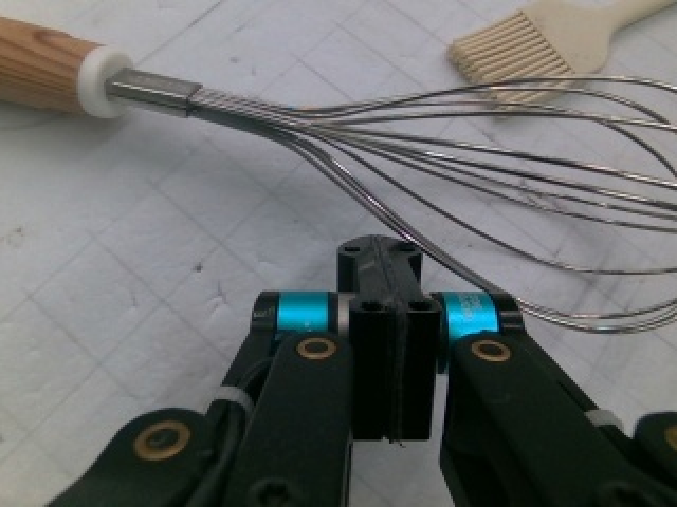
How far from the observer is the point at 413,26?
0.150 meters

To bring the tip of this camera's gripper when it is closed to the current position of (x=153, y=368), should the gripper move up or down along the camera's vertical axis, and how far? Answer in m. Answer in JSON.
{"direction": "down", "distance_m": 0.020}

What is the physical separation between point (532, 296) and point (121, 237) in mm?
108

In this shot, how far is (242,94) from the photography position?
0.132m

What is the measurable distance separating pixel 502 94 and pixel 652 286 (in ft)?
0.235

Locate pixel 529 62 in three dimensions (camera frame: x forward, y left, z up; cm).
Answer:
(14.3, -6.0, 6.0)

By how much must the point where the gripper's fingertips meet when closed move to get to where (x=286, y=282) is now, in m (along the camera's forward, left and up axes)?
(0.002, 0.021, 0.000)

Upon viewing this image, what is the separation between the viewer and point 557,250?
13.0 centimetres

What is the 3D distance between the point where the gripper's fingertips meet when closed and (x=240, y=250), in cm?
3.4

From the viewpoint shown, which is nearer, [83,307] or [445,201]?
[83,307]

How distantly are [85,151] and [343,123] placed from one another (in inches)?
2.77

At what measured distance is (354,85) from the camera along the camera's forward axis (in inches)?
5.46

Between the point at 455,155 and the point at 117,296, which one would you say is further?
the point at 455,155

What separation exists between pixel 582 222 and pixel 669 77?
71mm

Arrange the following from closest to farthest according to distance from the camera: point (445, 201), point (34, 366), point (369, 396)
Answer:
point (369, 396)
point (34, 366)
point (445, 201)

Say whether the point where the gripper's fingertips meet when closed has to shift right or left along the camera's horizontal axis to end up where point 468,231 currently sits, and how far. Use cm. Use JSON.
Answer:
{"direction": "right", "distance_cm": 2.8}

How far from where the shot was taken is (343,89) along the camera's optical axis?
13.8 centimetres

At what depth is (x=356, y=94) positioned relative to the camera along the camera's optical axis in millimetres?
138

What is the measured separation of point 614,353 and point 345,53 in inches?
4.53

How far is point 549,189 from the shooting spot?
0.446ft

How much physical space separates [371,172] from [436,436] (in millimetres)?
70

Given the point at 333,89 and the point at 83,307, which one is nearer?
the point at 83,307

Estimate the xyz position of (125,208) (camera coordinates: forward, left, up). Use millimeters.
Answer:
(117, 55, 12)

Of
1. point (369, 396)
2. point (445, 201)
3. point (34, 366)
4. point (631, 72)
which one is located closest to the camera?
point (369, 396)

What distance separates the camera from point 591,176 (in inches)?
5.51

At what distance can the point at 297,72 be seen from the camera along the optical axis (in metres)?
0.137

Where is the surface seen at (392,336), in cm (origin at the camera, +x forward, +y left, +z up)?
(6.6, -0.8, -1.2)
